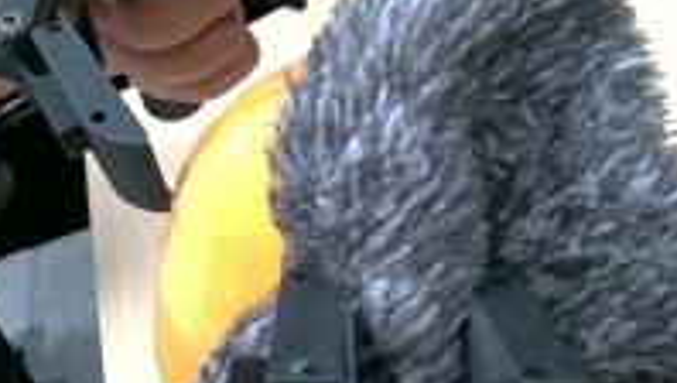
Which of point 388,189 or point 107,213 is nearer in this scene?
point 388,189

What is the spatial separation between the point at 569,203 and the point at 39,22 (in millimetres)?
136

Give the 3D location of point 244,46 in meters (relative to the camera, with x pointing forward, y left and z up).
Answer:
(0.276, 0.034, 0.052)

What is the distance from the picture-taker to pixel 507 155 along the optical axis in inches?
3.72

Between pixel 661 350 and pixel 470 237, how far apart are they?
0.03 metres

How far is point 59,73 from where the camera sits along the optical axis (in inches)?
6.16

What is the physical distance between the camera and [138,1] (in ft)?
0.81

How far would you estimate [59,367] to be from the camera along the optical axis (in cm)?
143.3

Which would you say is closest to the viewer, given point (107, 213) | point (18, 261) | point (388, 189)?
point (388, 189)

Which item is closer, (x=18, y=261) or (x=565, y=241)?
(x=565, y=241)

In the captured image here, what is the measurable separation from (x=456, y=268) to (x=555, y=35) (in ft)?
0.10

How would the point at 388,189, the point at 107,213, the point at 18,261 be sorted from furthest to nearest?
the point at 18,261
the point at 107,213
the point at 388,189

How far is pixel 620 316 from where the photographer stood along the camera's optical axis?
0.310 ft

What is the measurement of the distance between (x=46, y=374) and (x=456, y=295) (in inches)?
59.54

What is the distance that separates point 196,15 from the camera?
25.3cm

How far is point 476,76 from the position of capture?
0.09m

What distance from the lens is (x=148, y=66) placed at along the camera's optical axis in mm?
266

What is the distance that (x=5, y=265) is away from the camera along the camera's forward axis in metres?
1.82

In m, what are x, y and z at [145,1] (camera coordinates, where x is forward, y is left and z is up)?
(0.246, 0.063, 0.061)

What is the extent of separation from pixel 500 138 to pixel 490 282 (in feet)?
0.06

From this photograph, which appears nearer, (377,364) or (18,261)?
(377,364)

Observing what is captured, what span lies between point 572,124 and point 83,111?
0.319ft

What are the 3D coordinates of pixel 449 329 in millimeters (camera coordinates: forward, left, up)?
(88, -13, -17)
